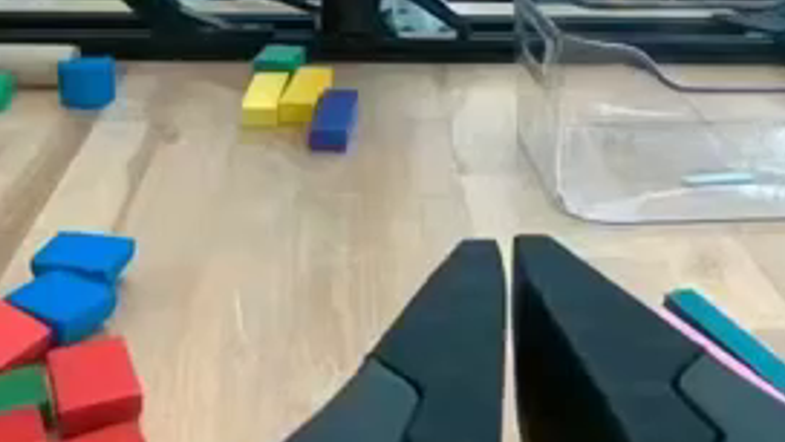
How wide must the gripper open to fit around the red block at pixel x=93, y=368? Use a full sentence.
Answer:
For the red block at pixel x=93, y=368, the width is 1.1 in.
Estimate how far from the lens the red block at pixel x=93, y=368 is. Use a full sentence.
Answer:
The range from the camera to the red block at pixel x=93, y=368 is 14.0 in.
